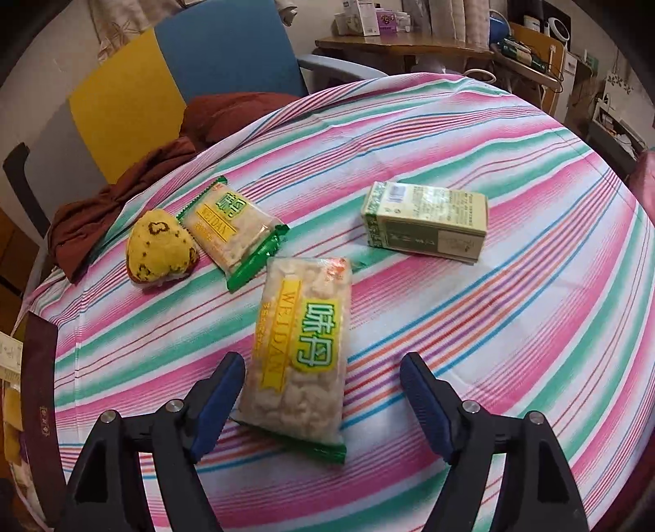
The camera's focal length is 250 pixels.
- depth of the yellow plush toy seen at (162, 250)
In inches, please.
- 6 in.
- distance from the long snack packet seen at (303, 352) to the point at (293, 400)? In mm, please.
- I'd say 23 mm.
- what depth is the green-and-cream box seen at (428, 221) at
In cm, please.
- Maybe 12 cm.
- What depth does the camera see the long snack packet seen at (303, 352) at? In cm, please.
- Its depth is about 11 cm.
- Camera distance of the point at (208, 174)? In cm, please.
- It's 24 cm away.
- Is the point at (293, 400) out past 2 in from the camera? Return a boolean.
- true
